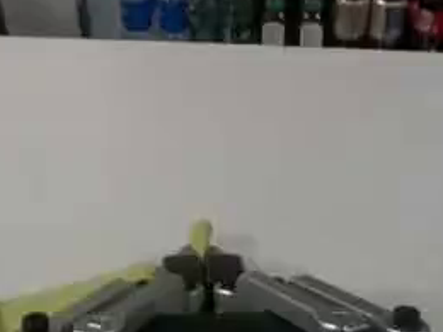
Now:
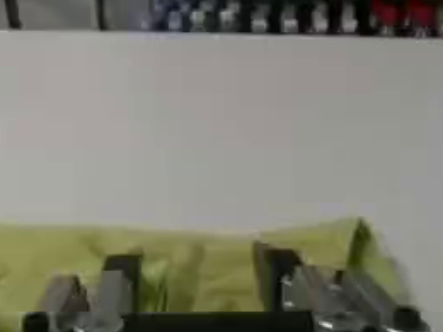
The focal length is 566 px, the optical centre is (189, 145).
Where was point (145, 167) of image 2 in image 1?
out of view
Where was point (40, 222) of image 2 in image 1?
out of view
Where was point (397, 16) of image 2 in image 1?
out of view
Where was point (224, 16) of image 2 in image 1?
out of view
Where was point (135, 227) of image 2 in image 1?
out of view
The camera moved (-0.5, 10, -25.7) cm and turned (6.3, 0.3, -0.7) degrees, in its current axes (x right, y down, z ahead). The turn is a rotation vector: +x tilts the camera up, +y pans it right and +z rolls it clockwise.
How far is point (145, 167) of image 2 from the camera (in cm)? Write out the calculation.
Same point in image 1: out of view, so can't triangulate
Depth ≈ 39.9 cm
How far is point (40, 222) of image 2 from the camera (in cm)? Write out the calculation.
Same point in image 1: out of view, so can't triangulate
Depth ≈ 34.9 cm
